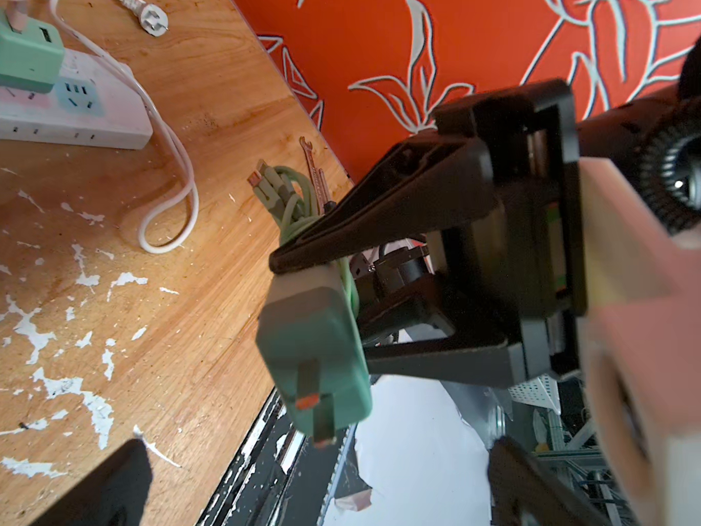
Measured in 3D, the distance from the spot at (7, 298) to the spot at (352, 74) is 62.9 centimeters.
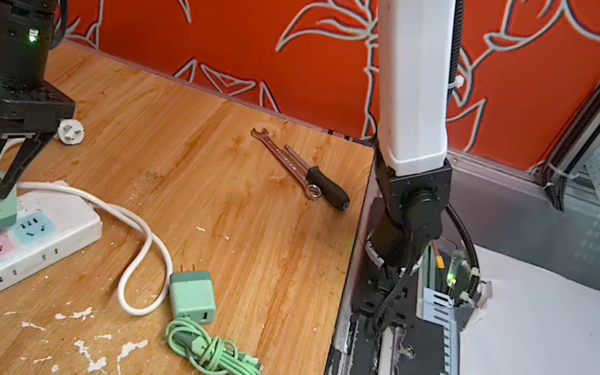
Measured in 3D, the distance from the spot at (75, 332) to the spot at (16, 63) is 22.2 centimeters.
